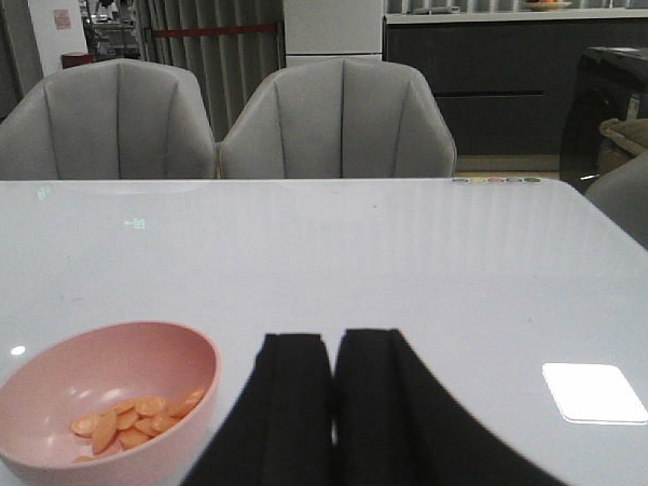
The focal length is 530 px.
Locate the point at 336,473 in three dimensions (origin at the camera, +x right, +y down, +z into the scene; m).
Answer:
(0.002, 0.034, 0.080)

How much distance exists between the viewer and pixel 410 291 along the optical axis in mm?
539

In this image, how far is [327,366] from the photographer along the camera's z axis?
0.099 meters

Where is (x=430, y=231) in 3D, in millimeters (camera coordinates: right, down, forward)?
(136, -15, 677)

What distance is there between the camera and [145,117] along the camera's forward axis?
3.773 feet

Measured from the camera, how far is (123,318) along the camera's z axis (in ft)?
1.663

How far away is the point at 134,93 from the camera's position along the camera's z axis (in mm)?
1159

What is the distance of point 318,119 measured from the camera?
114.2 centimetres

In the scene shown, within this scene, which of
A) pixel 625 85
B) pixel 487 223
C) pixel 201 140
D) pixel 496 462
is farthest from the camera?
pixel 625 85

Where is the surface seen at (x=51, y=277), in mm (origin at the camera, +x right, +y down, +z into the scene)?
(-301, 38, 590)

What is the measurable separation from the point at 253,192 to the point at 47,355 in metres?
0.509

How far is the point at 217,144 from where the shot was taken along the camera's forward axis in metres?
1.090

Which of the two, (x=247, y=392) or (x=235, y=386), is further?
(x=235, y=386)

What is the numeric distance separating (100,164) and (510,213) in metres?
0.891

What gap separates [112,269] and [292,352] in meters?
0.553

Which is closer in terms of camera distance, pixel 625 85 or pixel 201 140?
pixel 201 140

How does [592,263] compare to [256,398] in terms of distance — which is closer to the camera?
[256,398]

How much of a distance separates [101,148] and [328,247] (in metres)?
0.764

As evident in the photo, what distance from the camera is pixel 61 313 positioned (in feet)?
1.706

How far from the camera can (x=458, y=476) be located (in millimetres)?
69

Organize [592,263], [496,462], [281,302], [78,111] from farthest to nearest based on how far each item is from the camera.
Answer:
[78,111] > [592,263] > [281,302] > [496,462]

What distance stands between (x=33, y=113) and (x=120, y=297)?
0.777 meters

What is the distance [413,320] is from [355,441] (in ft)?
1.368
